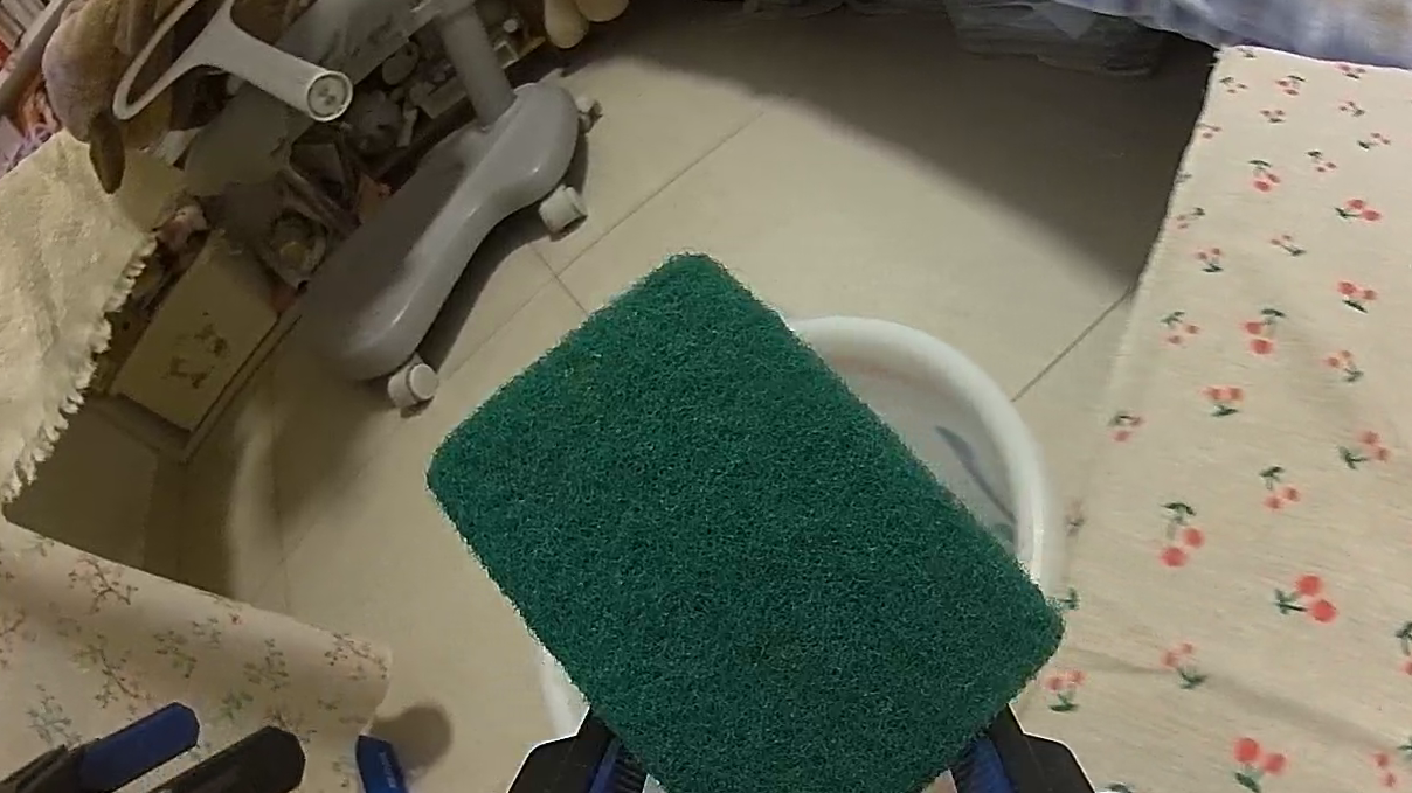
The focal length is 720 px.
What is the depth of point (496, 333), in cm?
88.3
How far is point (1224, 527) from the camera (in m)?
0.174
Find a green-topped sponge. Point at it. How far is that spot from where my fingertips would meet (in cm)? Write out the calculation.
Where the fingertips would meet: pixel (805, 697), depth ≈ 12.9 cm
Green-topped sponge: pixel (738, 563), depth ≈ 9.3 cm
Forward = object depth − fingertip depth = 9.3 − 12.9 = -3.6 cm
Right of the fingertips ≈ -0.9 cm
Down from the fingertips ≈ -2.8 cm
Straight-line distance = √(forward² + right² + down²) = √((-3.6)² + (-0.9)² + (-2.8)²) = 4.6 cm
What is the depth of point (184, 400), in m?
1.150
